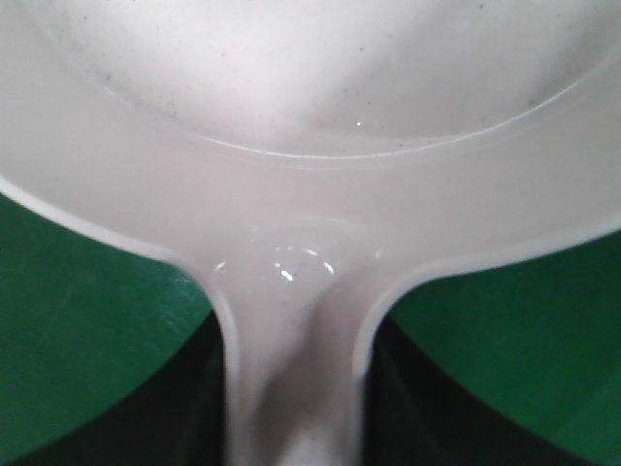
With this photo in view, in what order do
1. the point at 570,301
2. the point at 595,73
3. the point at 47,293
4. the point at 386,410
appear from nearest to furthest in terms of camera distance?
the point at 386,410, the point at 595,73, the point at 570,301, the point at 47,293

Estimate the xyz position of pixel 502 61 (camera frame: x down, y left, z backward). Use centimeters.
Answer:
(-4.3, -5.8, -13.6)

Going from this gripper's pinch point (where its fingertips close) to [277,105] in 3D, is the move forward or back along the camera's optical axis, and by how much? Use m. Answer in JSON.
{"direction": "forward", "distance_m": 0.028}

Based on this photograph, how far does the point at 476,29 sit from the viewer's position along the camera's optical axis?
5.34 inches

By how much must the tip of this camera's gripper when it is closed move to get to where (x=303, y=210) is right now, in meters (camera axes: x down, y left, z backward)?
(-0.031, -0.002, 0.000)

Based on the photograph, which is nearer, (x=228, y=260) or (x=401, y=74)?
(x=228, y=260)

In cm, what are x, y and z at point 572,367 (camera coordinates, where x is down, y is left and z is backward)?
(5.6, -10.0, -17.4)

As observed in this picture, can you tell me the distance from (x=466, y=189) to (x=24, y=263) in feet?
0.581

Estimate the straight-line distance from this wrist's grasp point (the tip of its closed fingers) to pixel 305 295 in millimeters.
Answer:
25

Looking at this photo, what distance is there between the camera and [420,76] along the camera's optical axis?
140 millimetres

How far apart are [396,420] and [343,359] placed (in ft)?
0.047

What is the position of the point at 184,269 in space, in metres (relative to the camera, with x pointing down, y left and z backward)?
(0.012, 0.024, -0.104)

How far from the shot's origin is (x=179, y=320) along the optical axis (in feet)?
0.642

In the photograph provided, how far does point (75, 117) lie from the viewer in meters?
0.120

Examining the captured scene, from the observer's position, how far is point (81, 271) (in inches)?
7.72

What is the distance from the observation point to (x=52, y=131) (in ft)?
0.377

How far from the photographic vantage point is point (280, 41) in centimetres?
14.0

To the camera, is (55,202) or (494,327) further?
(494,327)

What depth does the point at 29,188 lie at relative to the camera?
0.343 feet

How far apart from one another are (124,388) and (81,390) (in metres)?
0.021

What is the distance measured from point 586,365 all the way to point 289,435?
0.441 ft

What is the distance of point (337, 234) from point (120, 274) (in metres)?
0.115

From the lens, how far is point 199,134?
15.2 cm

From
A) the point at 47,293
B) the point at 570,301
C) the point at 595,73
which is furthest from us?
the point at 47,293

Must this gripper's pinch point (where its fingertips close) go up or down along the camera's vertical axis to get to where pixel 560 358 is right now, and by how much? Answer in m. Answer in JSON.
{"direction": "down", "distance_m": 0.023}

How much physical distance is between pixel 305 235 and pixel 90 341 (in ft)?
0.460

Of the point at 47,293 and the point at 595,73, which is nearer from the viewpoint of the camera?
the point at 595,73
